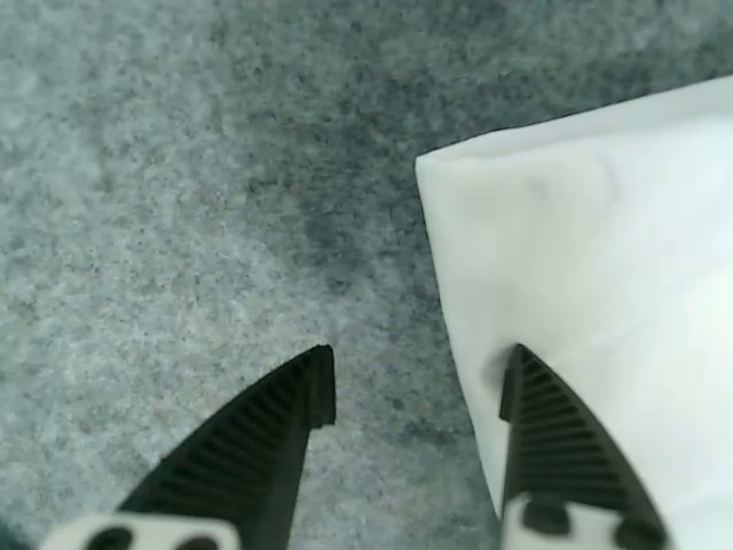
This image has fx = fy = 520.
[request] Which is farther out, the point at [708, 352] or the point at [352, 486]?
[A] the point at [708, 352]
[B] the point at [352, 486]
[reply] [B] the point at [352, 486]
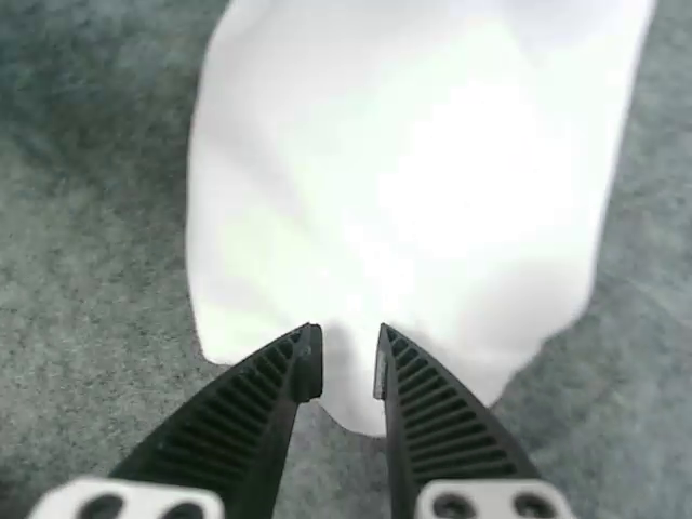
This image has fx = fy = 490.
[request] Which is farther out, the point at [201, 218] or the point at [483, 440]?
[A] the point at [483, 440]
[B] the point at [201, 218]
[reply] [B] the point at [201, 218]
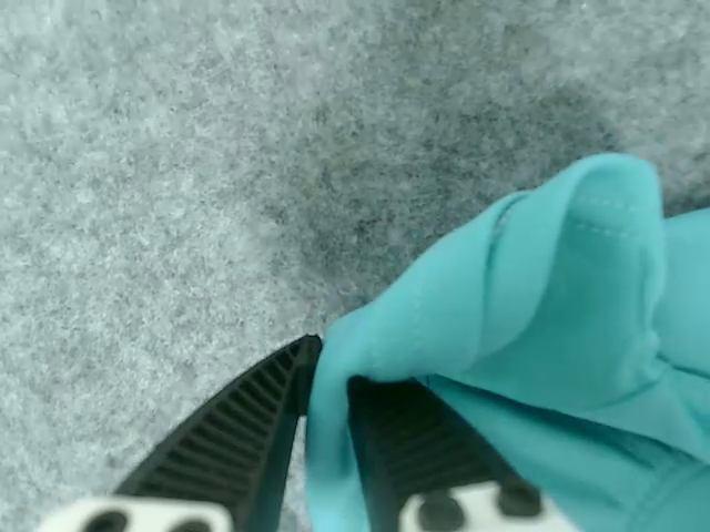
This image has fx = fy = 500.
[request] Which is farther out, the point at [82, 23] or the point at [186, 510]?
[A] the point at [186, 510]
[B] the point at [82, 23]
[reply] [B] the point at [82, 23]
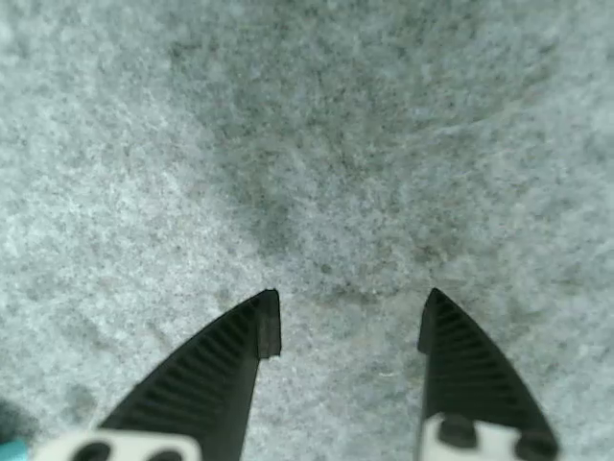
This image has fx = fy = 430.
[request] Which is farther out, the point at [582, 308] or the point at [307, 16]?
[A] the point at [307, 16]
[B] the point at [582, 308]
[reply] [B] the point at [582, 308]
